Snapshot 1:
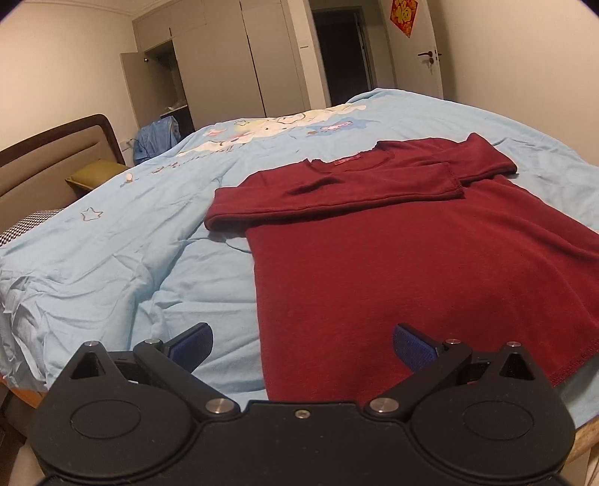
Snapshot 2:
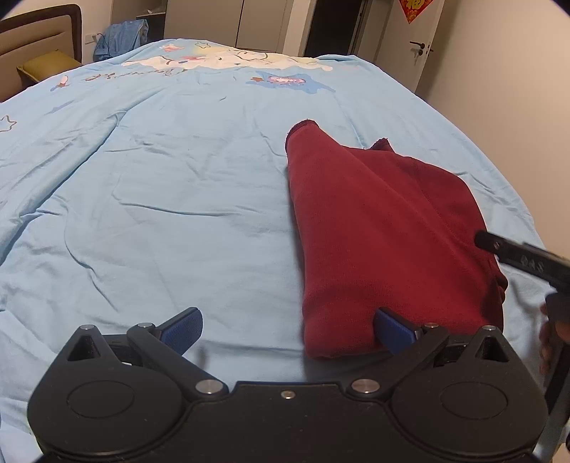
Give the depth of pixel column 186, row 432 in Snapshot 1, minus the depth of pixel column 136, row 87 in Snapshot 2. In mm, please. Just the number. -460
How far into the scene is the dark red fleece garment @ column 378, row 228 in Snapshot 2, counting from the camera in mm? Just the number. 186
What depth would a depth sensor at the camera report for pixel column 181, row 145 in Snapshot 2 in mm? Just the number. 319
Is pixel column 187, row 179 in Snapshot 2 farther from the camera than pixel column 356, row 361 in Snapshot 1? Yes
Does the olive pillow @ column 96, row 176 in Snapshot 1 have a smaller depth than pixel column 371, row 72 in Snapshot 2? No
